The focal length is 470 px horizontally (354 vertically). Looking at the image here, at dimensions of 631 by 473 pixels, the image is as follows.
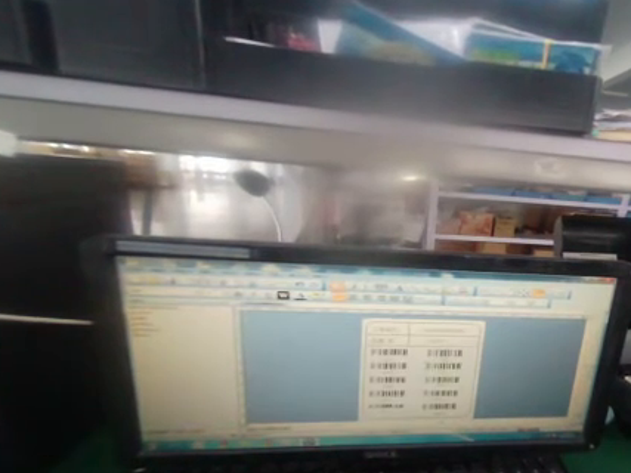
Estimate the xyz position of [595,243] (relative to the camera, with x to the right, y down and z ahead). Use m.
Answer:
(0.510, 0.004, 0.784)

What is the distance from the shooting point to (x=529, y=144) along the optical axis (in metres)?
0.349

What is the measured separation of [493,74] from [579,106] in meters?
0.066

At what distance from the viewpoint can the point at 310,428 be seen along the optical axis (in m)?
0.437

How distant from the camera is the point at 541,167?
362 mm

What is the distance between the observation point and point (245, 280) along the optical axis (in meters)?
0.421

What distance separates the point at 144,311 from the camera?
442mm

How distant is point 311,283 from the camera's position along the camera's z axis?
0.413m

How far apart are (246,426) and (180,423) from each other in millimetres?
53

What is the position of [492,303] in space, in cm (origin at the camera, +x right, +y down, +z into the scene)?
(15.0, 7.6, 39.1)

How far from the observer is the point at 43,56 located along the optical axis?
1.232 feet

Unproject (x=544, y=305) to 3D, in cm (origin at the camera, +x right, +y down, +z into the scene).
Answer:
(19.8, 7.9, 38.2)

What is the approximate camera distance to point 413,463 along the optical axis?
44.8 centimetres

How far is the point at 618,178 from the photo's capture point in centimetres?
36.0

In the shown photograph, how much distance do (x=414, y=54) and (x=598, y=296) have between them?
0.293 meters
